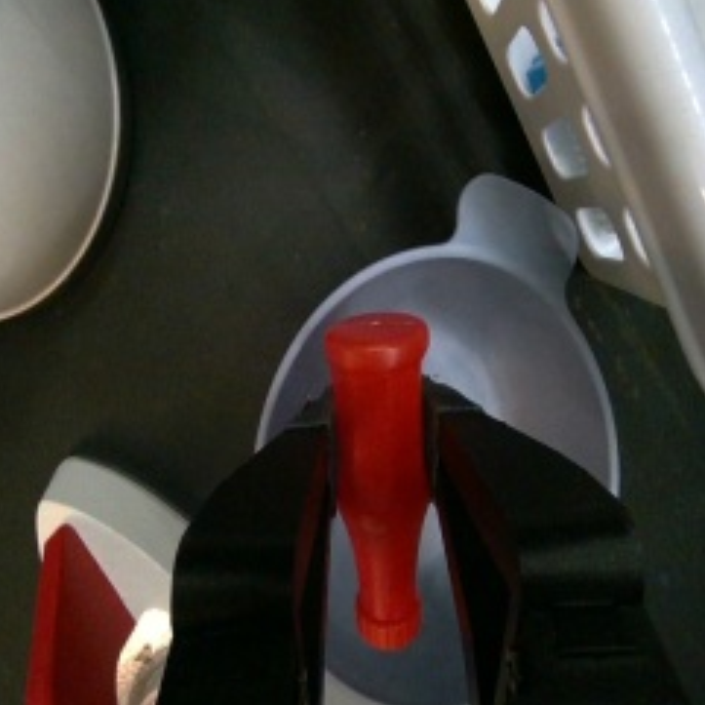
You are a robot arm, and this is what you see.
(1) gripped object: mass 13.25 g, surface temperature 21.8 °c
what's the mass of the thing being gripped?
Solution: 13.25 g
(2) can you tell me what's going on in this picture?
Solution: a black gripper is holding a red bottle-shaped object over a pale bluish-grey bowl on a dark surface, with part of a white basket, a pale round dish and a red and white item around it.
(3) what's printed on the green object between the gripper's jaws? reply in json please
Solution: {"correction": "the object between the jaws is red, not green", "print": "no printing can be seen on it"}
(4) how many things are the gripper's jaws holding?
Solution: just one
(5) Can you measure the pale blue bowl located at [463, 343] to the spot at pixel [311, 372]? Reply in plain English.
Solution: It's about 6.8 centimeters.
